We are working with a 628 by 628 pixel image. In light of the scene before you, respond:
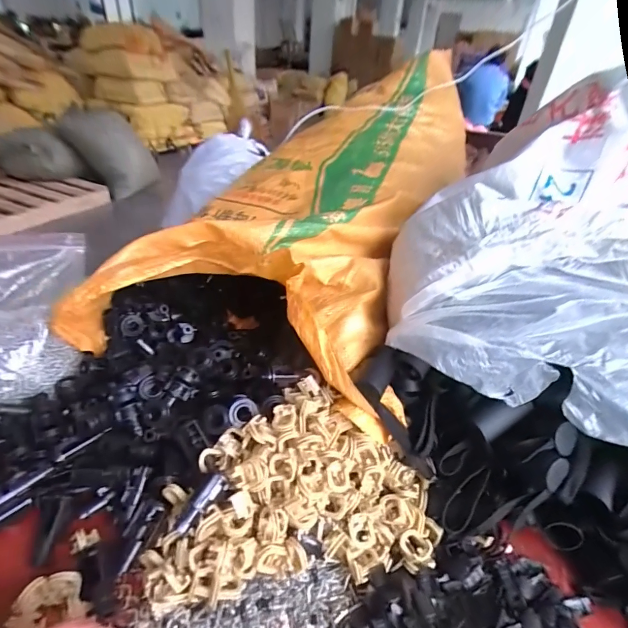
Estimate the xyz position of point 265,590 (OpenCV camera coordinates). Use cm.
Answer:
(-3.8, 21.9, 30.2)

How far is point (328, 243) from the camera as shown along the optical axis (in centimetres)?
49.6

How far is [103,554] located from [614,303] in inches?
18.75

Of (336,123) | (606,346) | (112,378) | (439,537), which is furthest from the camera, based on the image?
(336,123)

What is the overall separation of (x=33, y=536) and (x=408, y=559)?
32.3 cm

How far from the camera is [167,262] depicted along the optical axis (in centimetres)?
42.8

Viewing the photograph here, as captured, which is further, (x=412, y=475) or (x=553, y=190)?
(x=553, y=190)

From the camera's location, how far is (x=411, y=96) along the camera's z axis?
788mm

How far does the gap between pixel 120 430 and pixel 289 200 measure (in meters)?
0.447

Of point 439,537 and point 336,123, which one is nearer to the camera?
point 439,537

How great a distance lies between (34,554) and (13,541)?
0.029 meters

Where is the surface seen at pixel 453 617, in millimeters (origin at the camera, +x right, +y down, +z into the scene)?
(107, 233, 294)

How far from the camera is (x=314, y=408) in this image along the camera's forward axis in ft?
1.283

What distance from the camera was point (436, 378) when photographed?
39.1cm

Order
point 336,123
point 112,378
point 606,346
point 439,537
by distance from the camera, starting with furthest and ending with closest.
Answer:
point 336,123
point 112,378
point 439,537
point 606,346

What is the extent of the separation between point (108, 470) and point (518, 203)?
1.593 feet

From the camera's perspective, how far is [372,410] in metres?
0.384

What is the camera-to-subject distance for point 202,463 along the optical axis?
0.350 metres

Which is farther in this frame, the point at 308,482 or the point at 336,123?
the point at 336,123

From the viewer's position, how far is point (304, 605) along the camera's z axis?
0.302 meters

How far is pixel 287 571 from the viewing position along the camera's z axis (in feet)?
1.001

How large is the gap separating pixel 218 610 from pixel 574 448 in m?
0.327

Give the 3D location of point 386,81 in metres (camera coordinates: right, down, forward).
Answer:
(0.150, -0.481, 0.793)
